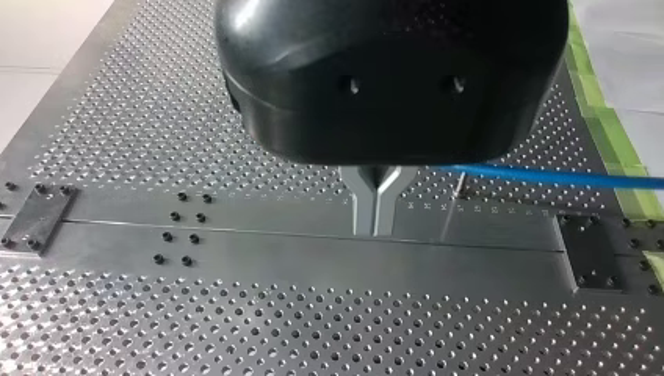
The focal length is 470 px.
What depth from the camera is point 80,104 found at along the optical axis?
0.688 meters

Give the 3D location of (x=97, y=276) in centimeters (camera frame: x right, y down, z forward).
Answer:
(-25.3, 7.8, 50.4)

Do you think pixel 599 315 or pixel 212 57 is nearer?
pixel 599 315

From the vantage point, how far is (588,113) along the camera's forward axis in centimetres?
69.2

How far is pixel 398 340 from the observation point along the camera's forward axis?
1.536ft

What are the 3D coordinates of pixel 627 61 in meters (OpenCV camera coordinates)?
(0.484, -0.235, 0.796)

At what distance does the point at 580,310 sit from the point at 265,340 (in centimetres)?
32.0

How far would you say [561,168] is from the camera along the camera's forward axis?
0.621 m

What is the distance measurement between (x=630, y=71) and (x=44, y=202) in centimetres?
87.6

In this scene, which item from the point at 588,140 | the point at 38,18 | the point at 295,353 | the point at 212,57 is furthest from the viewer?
the point at 38,18

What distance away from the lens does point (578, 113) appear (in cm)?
69.2

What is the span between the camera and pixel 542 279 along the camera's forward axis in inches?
20.18

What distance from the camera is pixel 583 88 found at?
0.731 meters

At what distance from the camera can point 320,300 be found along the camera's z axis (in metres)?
0.496

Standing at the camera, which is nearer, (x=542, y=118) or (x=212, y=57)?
(x=542, y=118)

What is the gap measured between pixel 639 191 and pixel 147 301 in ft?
1.943

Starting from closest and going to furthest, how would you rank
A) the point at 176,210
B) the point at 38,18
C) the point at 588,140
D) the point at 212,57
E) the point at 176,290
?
the point at 176,290 → the point at 176,210 → the point at 588,140 → the point at 212,57 → the point at 38,18

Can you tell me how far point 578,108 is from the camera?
0.699 m

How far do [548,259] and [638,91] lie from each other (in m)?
0.389

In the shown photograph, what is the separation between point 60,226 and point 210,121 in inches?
9.18

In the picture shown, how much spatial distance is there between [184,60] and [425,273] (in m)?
0.521

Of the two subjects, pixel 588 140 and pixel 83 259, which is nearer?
pixel 83 259

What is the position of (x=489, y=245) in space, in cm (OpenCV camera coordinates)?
(17.2, 4.8, 54.0)
